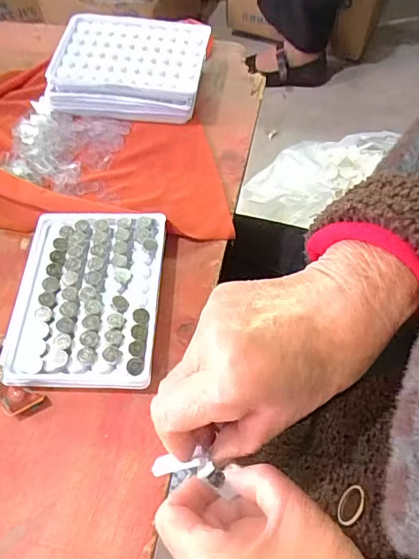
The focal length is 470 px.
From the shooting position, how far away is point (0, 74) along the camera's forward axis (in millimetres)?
473

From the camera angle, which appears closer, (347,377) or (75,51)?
(347,377)

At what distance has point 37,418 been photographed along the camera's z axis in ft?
0.944

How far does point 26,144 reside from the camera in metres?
0.416

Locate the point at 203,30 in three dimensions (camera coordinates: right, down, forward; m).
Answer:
(-0.006, -0.228, 0.446)

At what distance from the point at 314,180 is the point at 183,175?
0.370 metres

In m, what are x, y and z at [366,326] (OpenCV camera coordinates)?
(0.075, 0.023, 0.226)

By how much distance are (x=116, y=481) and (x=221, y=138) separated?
0.958 ft

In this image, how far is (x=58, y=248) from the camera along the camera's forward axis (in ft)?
1.094

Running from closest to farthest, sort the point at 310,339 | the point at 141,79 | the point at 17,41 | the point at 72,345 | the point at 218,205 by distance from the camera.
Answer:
the point at 310,339, the point at 72,345, the point at 218,205, the point at 141,79, the point at 17,41

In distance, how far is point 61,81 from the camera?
0.416 meters

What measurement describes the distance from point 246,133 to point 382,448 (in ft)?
0.928

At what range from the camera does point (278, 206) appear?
648mm

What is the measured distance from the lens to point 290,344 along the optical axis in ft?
0.710

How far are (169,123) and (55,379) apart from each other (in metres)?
0.252

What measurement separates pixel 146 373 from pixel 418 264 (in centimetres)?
16.3

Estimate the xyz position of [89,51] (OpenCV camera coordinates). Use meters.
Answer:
(-0.108, -0.204, 0.435)

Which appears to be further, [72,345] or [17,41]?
[17,41]

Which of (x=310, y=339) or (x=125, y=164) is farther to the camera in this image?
(x=125, y=164)

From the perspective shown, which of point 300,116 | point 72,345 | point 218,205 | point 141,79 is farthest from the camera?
point 300,116

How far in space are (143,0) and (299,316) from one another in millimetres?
1296

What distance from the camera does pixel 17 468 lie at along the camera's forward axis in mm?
272

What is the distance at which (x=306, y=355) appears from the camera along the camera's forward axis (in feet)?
0.708
